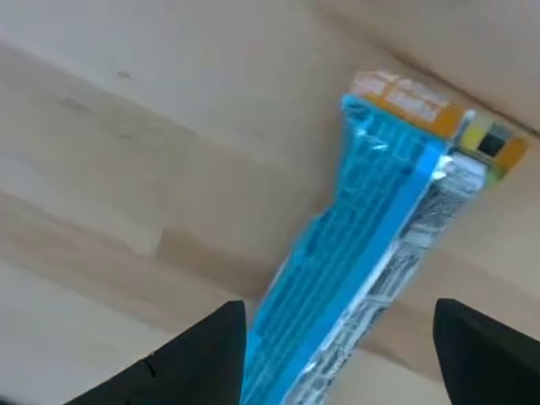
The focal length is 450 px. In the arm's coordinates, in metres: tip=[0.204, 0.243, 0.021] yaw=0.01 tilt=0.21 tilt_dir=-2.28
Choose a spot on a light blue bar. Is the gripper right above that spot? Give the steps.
Light blue bar: at (343, 257)
Where the gripper would land: (358, 268)
Gap right in the picture ≈ -0.005 m
Gap up in the picture ≈ 0.003 m
Picture right, in the arm's axes = (cos(yaw), sin(yaw)) = (cos(0.01), sin(0.01)) = (1.000, 0.010)
Picture up, in the arm's axes = (-sin(yaw), cos(yaw)) = (-0.010, 1.000)
Move = gap right * picture right + gap up * picture up = -0.005 * (1.000, 0.010) + 0.003 * (-0.010, 1.000) = (-0.005, 0.003) m
Goal = tip + move = (0.204, 0.243) + (-0.005, 0.003) = (0.199, 0.246) m
Distance to move = sqrt((-0.005)^2 + 0.003^2) = 0.006 m
Lined up (within 0.02 m)? 0.006 < 0.02, so yes
